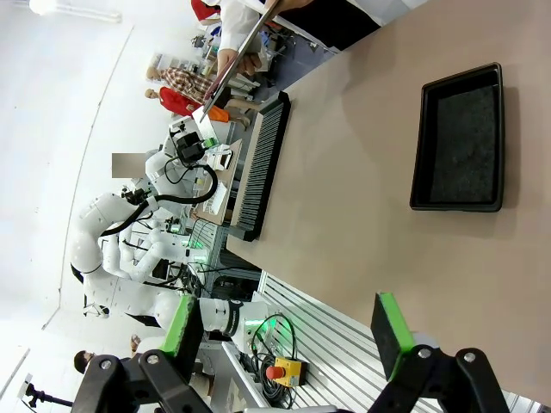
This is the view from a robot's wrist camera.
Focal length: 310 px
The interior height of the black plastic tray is 2.0 cm.
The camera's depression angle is 23°.
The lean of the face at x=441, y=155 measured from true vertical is 89°.
